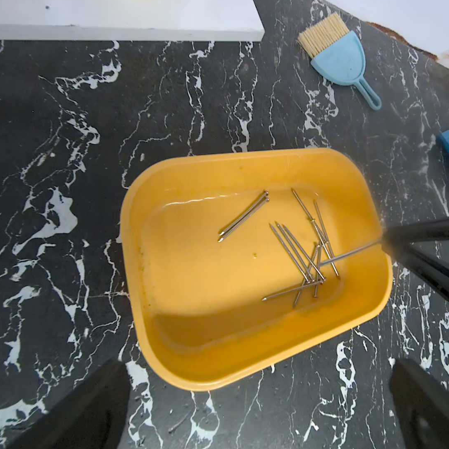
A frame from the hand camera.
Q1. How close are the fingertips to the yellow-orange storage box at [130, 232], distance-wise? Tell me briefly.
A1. The yellow-orange storage box at [130, 232] sits 143 millimeters from the gripper's fingertips.

